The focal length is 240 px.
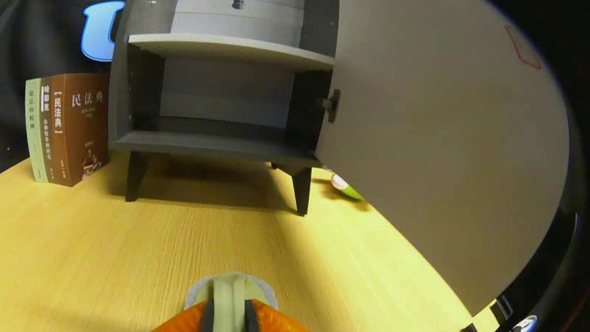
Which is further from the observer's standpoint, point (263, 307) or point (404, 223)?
point (404, 223)

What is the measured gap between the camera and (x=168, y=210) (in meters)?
0.342

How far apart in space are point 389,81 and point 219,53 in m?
0.312

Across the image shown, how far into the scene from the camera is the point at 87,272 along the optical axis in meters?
0.164

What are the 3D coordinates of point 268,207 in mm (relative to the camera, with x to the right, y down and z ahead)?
(-50, 89, 439)

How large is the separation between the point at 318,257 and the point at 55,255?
38.3cm

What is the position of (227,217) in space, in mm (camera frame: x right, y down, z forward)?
(-112, 98, 371)

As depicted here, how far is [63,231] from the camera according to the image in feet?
0.661

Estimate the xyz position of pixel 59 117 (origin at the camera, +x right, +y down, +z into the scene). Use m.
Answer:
(-0.427, -0.131, 0.269)

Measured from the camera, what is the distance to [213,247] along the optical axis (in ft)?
0.954

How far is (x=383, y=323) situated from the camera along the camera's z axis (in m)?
0.226

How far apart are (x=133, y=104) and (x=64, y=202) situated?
246mm

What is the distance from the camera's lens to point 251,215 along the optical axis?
0.397m

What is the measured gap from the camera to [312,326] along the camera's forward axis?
205 mm

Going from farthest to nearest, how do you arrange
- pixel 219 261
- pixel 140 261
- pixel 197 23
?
1. pixel 197 23
2. pixel 219 261
3. pixel 140 261

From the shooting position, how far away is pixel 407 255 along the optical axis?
401 mm

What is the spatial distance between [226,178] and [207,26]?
1.551 ft

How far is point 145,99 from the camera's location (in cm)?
39.7

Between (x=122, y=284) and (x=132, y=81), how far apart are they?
0.365m

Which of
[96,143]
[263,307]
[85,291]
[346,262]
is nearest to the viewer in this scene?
[263,307]

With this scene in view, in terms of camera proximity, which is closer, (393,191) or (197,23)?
(393,191)

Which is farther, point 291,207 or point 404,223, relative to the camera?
point 291,207

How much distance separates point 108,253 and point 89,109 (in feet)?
1.215
